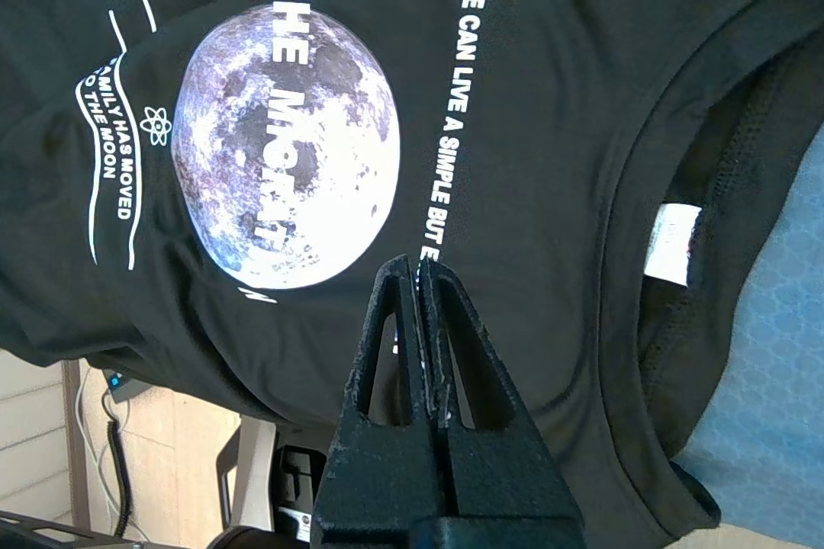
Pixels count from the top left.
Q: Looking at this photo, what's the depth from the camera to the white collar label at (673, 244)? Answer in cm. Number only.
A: 17.1
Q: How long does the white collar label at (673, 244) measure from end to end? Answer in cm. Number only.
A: 2.7
